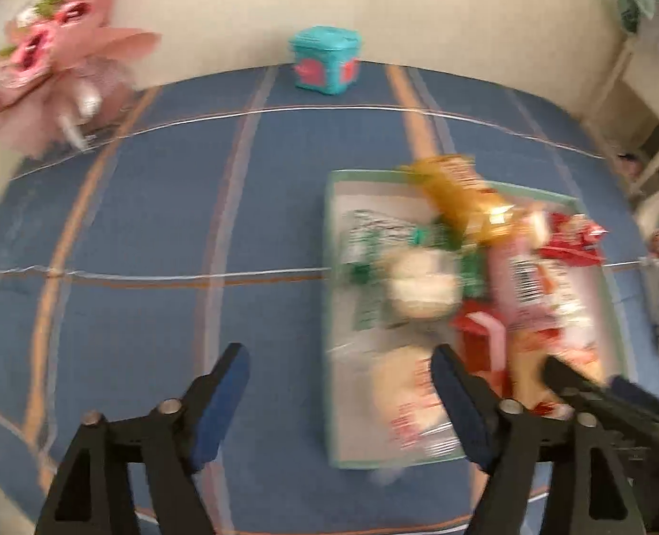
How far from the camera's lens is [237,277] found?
0.724ft

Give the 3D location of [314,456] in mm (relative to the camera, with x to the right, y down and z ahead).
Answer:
(-10, 123, 162)

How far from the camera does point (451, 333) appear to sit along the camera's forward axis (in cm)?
19.5

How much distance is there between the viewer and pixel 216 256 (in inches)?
9.00

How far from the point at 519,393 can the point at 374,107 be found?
1.099 ft

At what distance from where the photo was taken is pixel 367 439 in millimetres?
168

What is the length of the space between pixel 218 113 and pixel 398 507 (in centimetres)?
43.6

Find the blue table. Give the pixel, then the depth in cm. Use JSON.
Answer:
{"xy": [149, 230], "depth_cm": 23.9}

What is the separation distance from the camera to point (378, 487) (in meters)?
0.151

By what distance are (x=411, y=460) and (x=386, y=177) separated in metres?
0.223

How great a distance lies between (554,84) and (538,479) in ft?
2.195

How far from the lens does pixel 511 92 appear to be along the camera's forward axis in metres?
0.386

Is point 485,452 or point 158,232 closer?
point 485,452

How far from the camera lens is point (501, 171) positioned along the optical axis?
0.920 ft

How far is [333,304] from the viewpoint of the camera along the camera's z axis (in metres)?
0.211

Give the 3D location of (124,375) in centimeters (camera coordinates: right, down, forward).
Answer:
(-16.3, 8.5, 18.0)

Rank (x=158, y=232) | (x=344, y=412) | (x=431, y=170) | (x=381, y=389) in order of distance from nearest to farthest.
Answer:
(x=381, y=389), (x=344, y=412), (x=431, y=170), (x=158, y=232)

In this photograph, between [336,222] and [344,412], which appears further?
[336,222]
